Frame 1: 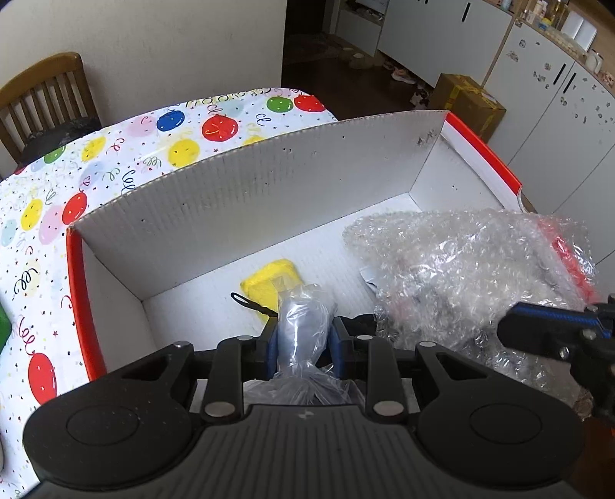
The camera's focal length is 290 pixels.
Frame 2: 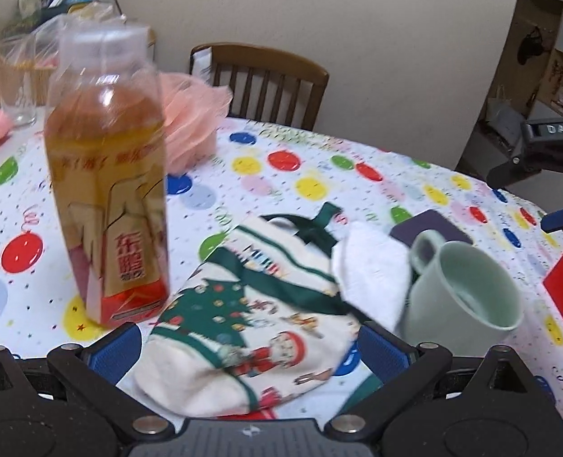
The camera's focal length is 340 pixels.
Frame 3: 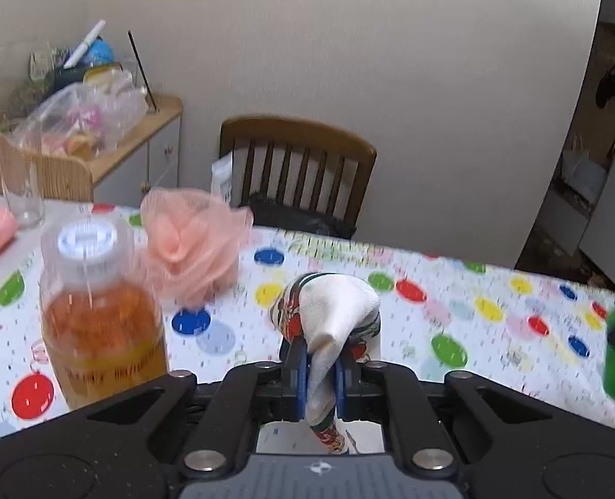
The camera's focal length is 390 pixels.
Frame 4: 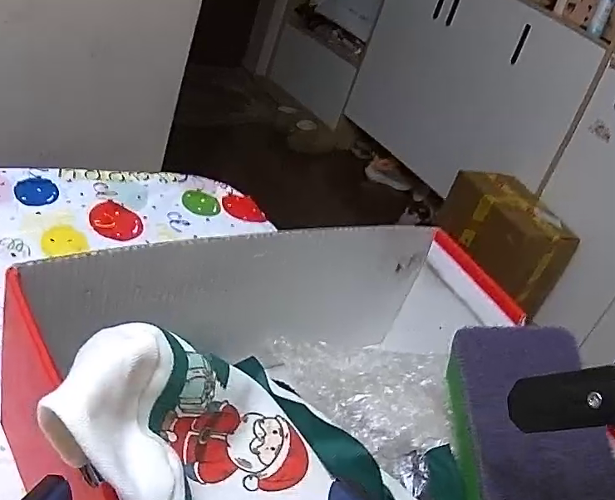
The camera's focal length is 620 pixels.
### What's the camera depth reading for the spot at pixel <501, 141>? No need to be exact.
2.08m.

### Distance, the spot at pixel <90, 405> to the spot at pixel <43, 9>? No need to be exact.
1.12m.

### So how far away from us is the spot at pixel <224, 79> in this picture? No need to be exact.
3.01m.

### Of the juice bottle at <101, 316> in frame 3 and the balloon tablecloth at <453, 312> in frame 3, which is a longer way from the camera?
The balloon tablecloth.

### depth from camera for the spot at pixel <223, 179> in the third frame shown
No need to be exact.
0.44m.

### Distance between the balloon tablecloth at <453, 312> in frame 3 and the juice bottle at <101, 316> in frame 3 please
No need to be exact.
0.42m.

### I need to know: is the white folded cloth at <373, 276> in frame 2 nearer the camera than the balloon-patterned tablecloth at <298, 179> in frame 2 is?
Yes.

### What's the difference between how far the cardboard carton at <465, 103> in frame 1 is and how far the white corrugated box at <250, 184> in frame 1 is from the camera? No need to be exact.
1.04m.

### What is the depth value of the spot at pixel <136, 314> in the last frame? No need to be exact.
0.31m.

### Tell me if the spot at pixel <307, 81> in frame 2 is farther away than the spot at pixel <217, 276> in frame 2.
Yes.

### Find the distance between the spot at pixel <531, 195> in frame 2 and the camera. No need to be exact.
2.05m.

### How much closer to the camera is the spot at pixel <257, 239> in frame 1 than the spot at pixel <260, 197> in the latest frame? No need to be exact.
2.02m.

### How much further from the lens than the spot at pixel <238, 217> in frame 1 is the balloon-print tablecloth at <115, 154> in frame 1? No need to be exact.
0.09m.

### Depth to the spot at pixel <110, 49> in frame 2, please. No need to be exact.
0.12m.

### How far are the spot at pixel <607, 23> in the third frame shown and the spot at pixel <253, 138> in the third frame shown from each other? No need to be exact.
2.91m.

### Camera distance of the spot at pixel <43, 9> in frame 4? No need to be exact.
1.05m.

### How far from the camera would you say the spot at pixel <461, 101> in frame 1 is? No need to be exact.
1.23m.

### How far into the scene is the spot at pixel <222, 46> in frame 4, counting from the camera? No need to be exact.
3.09m.

